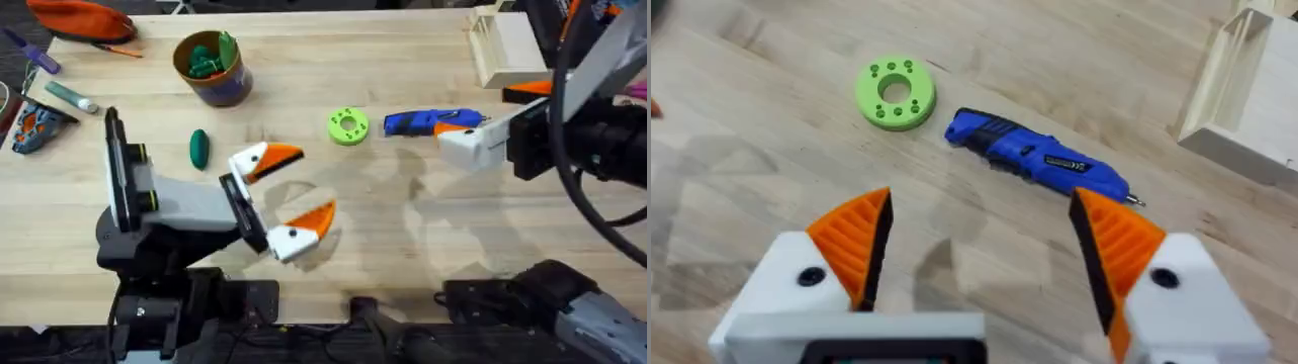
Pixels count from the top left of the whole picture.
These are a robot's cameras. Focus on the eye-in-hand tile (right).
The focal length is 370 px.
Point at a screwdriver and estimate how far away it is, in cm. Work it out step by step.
Pixel: (1035, 160)
Opposite edges: (951, 123), (1131, 193)
Size in pixels = √((1131 - 951)² + (193 - 123)²) = 193 px
Real size ≈ 20.4 cm
Distance = focal length · real size / size in pixels = 370 · 20.4 / 193 = 39.1 cm
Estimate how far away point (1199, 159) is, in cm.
44.1
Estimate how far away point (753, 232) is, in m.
0.390
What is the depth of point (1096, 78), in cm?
46.1
